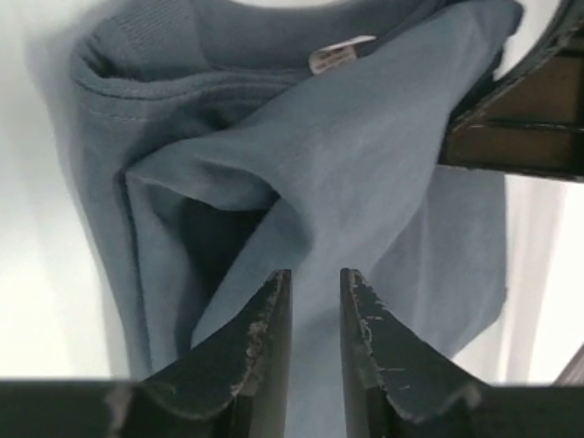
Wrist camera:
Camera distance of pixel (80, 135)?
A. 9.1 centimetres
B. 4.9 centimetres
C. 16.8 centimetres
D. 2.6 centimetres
C

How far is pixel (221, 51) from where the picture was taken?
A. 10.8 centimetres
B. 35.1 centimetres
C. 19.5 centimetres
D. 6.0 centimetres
C

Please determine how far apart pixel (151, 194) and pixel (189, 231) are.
2.0 centimetres

